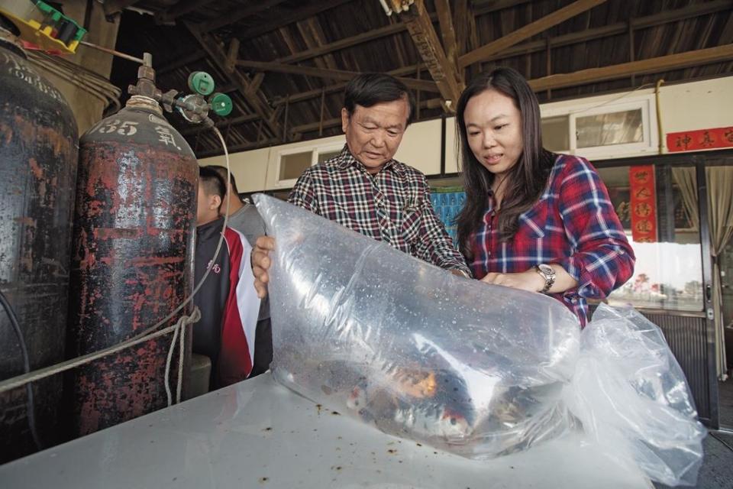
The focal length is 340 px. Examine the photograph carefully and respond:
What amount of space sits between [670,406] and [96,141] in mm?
1378

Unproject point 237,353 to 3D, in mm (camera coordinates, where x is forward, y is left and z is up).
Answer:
(1630, 614, -516)

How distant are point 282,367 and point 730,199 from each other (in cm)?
728

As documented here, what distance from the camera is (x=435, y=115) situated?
15.7 feet

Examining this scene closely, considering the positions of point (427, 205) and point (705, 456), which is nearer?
point (427, 205)

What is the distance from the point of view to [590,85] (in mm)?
4145

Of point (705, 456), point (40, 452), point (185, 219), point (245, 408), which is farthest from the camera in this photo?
point (705, 456)

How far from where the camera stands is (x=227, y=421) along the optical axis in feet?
2.20

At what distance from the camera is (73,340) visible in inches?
31.7

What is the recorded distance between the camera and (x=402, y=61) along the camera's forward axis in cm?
456

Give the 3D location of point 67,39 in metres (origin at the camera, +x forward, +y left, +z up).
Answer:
(1.59, 1.39, 0.95)

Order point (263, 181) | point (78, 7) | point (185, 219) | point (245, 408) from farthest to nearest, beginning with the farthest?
point (263, 181), point (78, 7), point (185, 219), point (245, 408)

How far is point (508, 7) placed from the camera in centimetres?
365

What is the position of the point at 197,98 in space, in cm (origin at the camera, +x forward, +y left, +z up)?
(109, 54, 47)

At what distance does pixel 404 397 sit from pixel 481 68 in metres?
4.72

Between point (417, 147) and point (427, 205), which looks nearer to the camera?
point (427, 205)

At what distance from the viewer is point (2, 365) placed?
0.62 m

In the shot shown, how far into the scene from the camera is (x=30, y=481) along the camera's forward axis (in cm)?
46

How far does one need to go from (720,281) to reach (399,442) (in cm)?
857

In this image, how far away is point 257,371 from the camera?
6.45 ft

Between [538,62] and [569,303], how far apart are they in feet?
13.7

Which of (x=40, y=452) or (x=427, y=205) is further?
(x=427, y=205)

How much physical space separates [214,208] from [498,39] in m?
3.39
